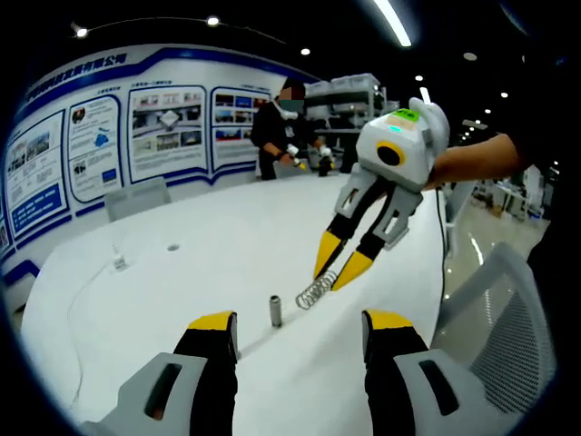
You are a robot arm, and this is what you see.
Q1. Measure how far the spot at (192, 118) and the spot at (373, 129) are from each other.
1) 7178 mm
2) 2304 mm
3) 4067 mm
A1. 2) 2304 mm

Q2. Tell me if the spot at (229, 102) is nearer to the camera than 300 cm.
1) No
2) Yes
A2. 2) Yes

